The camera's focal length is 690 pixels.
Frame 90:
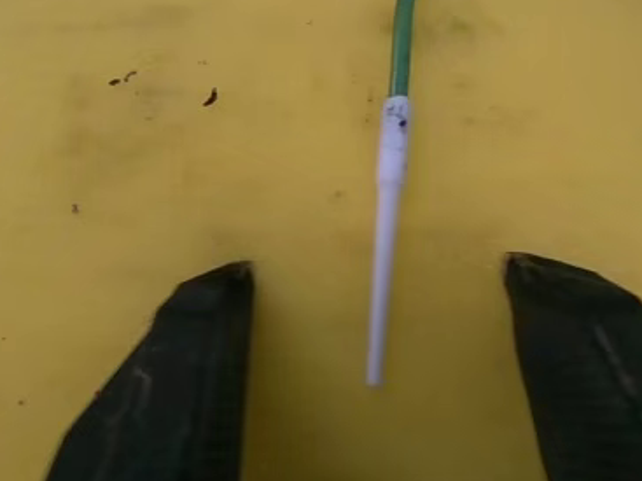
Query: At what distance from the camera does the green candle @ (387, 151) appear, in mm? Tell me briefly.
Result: 105 mm or so.
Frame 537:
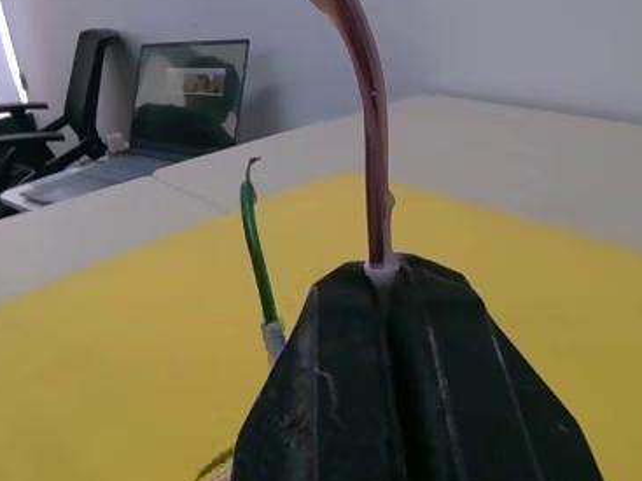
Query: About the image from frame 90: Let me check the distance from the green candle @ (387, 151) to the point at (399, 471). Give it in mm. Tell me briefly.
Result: roughly 46 mm
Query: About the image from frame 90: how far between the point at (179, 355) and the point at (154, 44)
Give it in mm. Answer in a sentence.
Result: It comes to 63 mm.
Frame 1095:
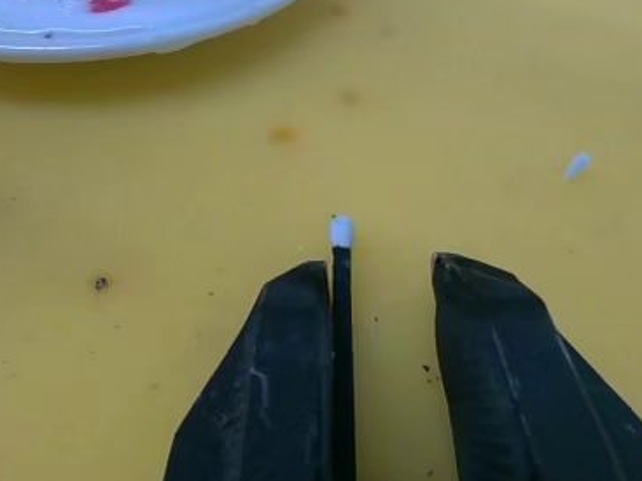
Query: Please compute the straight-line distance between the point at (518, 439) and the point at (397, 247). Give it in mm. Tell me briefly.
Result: Just about 47 mm.
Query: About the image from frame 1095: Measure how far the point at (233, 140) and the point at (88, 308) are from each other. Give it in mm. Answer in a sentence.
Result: It's about 42 mm.
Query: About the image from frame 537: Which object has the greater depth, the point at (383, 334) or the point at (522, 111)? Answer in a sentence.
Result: The point at (522, 111) lies farther out.
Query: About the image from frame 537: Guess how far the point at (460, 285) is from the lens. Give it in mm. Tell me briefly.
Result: Close to 84 mm.
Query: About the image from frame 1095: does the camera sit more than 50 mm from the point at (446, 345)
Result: Yes
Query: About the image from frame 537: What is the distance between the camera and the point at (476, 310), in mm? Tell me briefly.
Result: Looks like 78 mm.
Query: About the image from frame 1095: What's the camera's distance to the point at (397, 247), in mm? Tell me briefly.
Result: Roughly 109 mm from the viewpoint.
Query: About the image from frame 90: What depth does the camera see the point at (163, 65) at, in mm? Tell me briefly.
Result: Maybe 114 mm.
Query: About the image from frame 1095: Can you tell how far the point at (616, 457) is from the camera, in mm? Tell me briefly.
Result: Depth: 64 mm.
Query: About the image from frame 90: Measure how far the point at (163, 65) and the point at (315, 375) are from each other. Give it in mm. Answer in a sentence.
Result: The distance is about 58 mm.
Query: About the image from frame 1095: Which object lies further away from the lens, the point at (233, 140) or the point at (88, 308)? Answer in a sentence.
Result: The point at (233, 140), it's more distant.
